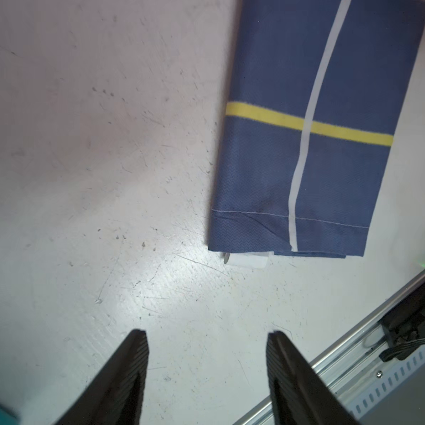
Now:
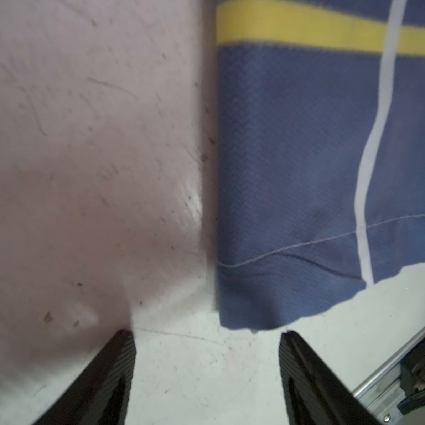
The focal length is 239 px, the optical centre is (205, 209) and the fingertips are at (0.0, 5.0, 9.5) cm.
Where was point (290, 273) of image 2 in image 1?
[247, 224]
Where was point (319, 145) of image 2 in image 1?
[267, 164]
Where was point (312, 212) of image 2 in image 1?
[263, 198]
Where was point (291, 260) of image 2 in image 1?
[248, 219]
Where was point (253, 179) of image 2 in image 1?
[233, 169]
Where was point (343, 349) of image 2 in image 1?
[318, 297]
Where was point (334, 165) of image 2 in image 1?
[276, 177]
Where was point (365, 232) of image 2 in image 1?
[294, 220]
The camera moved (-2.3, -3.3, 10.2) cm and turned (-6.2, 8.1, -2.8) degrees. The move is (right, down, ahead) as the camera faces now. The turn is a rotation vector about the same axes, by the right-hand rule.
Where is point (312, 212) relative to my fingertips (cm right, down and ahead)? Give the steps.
Same point in image 1: (263, 198)
Lens distortion: small
Without the rotation = (263, 198) rotated by (6.2, -8.1, 2.8) degrees = (230, 174)
Parallax in x = 230 - 312 = -82 px
Pixels from centre = 230 - 205 = 25 px
Depth = (focal length * move right - pixels from centre * move ahead) / parallax = (239 * (-2.3) - 25 * 10.2) / (-82) = (-549.7 - 255) / (-82) = -804.7 / (-82) = 9.8 cm
Right of the camera = (x - centre x) * depth / focal length = (312 - 205) * 9.8 / 239 = 4.4 cm
Down from the camera = (y - centre y) * depth / focal length = (212 - 209) * 9.8 / 239 = 0.1 cm
From the fingertips = (right, down, depth) - fingertips = (4.4, 0.1, 9.8) - (0.0, 5.0, 9.5) = (4.4, -4.9, 0.3) cm
If I closed now, would that point be between the fingertips? no
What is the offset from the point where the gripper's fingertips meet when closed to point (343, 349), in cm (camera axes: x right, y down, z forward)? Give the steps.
Same point in image 1: (318, 297)
Lens distortion: small
Without the rotation = (318, 297) rotated by (6.2, -8.1, 2.8) degrees = (273, 269)
Parallax in y = 269 - 349 = -80 px
Pixels from centre = 269 - 209 = 60 px
Depth = (focal length * move down - pixels from centre * move ahead) / parallax = (239 * (-3.3) - 60 * 10.2) / (-80) = (-788.7 - 612) / (-80) = -1400.7 / (-80) = 17.5 cm
Right of the camera: about 10.1 cm
Down from the camera: about 9.6 cm
From the fingertips = (right, down, depth) - fingertips = (10.1, 9.6, 17.5) - (0.0, 5.0, 9.5) = (10.1, 4.6, 8.0) cm
If I closed now, would that point be between the fingertips? no
